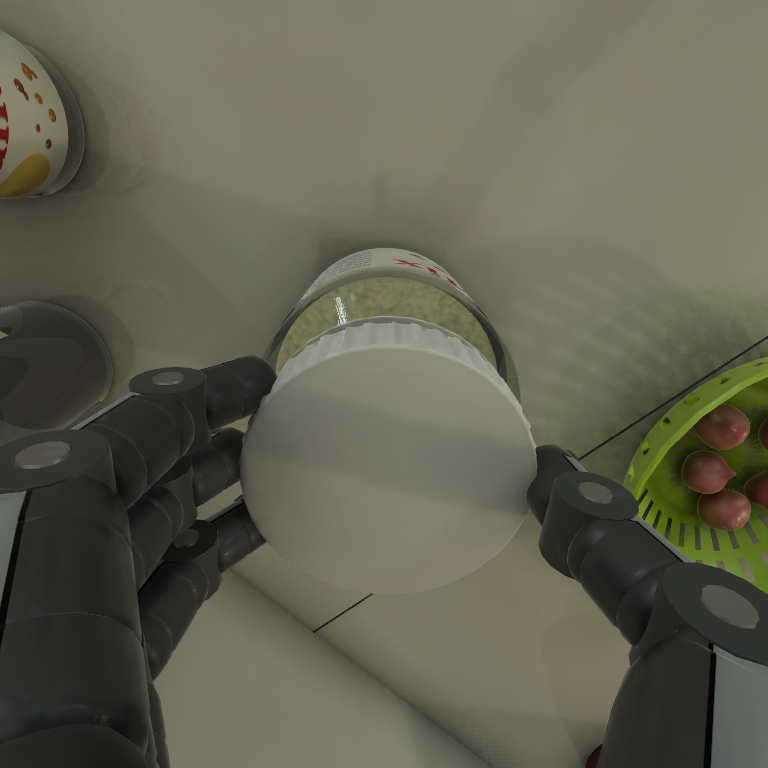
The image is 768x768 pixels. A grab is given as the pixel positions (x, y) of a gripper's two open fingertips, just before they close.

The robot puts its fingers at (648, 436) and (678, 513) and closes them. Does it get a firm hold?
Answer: No

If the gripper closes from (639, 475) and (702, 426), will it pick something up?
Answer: No

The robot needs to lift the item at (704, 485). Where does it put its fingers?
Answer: [[663, 486], [725, 437]]

